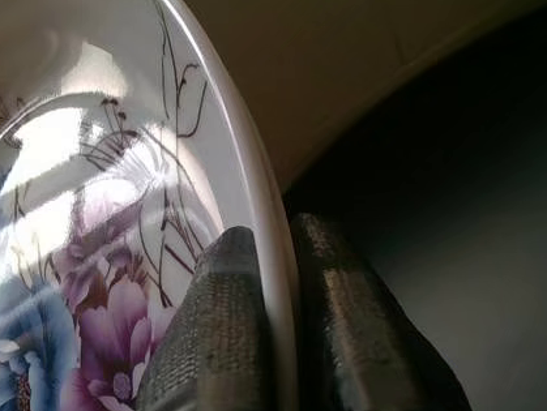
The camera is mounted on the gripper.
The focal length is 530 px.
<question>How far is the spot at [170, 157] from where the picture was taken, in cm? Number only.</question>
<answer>11.6</answer>
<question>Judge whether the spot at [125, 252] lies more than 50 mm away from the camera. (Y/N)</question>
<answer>Y</answer>
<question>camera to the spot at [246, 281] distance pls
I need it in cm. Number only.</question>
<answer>7.1</answer>
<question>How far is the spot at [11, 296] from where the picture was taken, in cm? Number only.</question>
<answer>14.4</answer>
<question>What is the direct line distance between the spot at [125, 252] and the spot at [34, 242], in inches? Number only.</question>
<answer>1.5</answer>
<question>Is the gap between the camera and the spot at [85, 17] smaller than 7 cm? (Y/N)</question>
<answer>N</answer>
